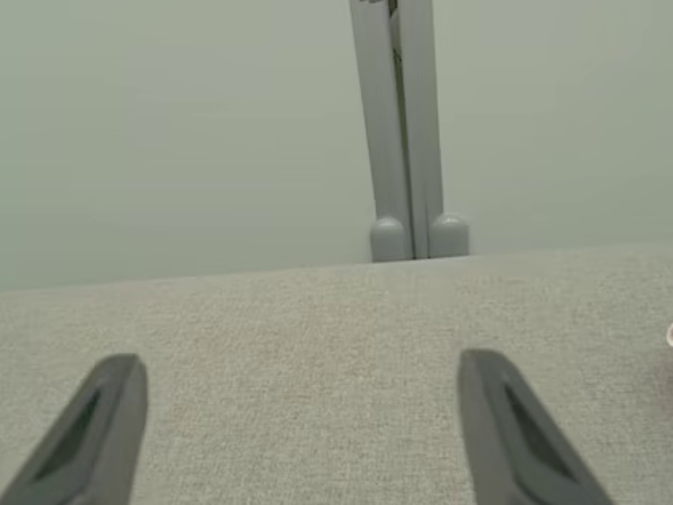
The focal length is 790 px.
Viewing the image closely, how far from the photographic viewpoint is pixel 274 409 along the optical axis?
381 mm

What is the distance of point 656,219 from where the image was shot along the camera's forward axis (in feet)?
2.705

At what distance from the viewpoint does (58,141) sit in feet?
2.832

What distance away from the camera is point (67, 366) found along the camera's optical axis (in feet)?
1.451

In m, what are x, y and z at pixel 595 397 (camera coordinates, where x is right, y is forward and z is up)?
(0.116, 0.361, -0.066)

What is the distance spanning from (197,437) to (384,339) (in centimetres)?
11.7

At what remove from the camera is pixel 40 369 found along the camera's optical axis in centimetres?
44.7

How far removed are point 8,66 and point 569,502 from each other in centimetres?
86.6

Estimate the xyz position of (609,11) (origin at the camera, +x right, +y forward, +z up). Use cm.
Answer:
(24.2, 74.3, 21.3)

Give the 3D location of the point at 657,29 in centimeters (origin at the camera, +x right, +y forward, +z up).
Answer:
(28.5, 74.4, 19.8)

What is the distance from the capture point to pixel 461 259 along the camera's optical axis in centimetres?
50.8

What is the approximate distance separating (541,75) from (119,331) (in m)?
0.491

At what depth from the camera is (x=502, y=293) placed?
0.458 meters

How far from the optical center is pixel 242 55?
31.51 inches

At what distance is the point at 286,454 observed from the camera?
0.350m

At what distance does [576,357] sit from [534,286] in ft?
0.253

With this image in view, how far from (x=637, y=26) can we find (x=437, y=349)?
1.540 ft

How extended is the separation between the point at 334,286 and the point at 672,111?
1.470 feet

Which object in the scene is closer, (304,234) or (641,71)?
(641,71)
